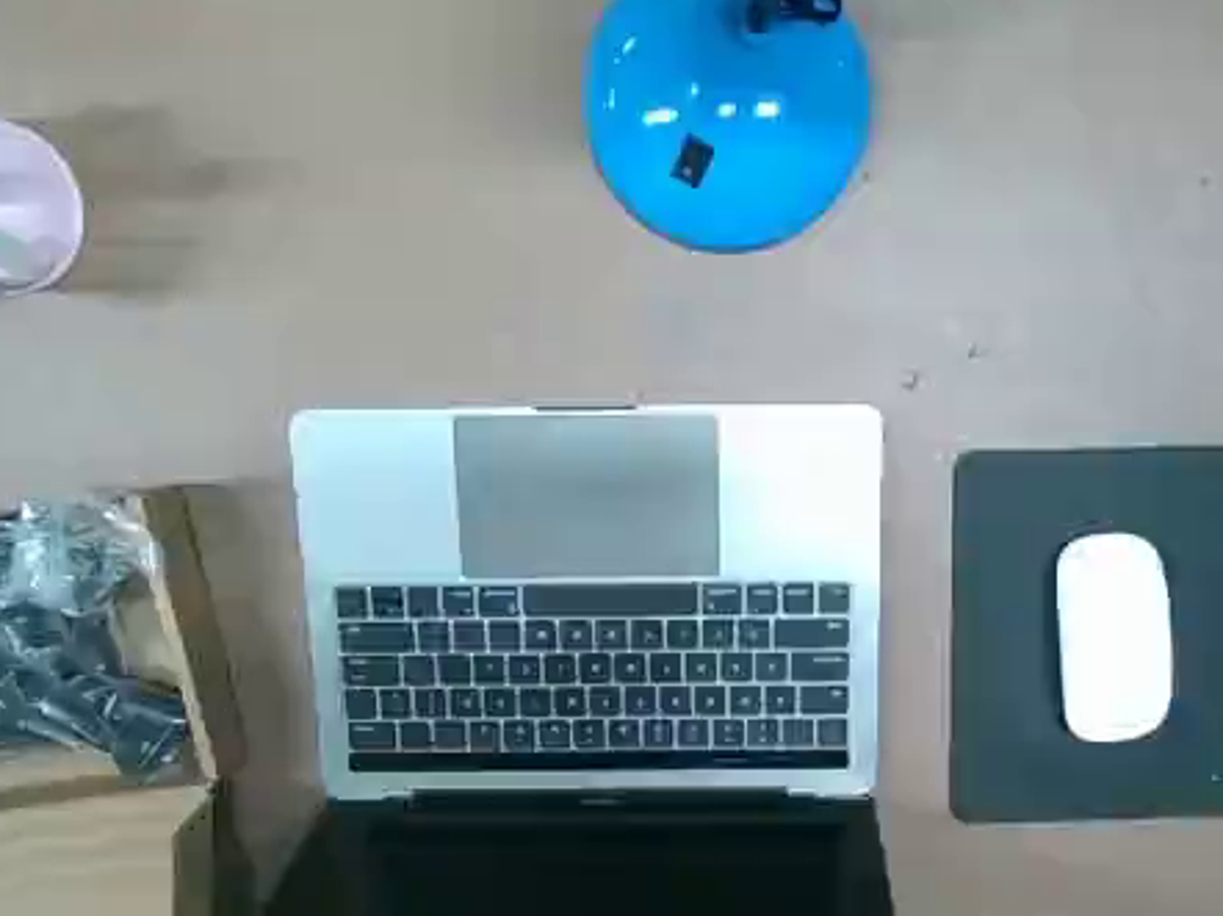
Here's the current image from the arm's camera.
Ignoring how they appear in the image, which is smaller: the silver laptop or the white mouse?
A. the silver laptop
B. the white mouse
B. the white mouse
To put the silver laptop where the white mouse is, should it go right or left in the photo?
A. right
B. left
A. right
